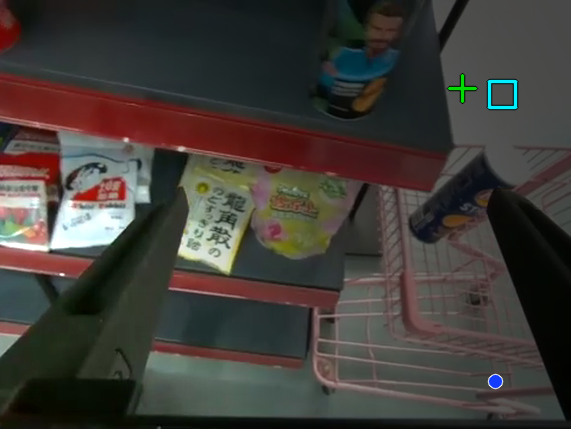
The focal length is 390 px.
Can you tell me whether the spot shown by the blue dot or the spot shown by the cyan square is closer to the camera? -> The spot shown by the blue dot is closer to the camera.
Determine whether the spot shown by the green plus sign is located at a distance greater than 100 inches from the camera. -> no
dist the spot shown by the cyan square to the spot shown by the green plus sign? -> Roughly 8.6 inches in a straight line.
